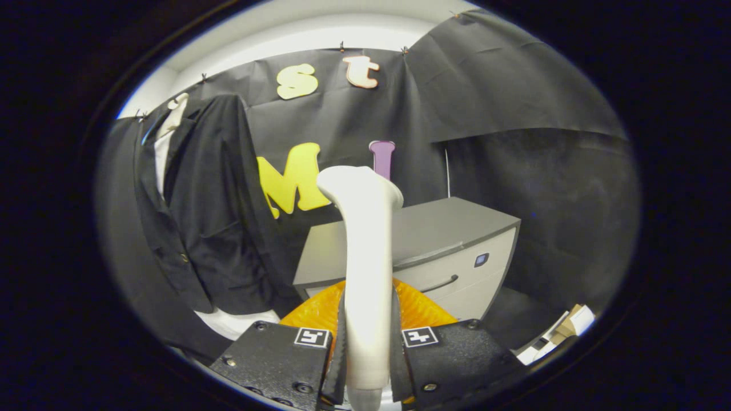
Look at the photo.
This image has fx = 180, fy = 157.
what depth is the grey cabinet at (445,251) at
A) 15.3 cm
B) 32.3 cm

B) 32.3 cm

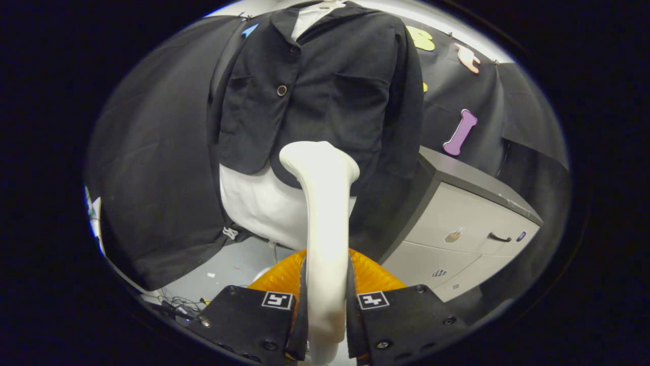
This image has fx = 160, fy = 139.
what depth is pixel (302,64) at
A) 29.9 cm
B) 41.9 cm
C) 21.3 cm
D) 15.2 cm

C) 21.3 cm

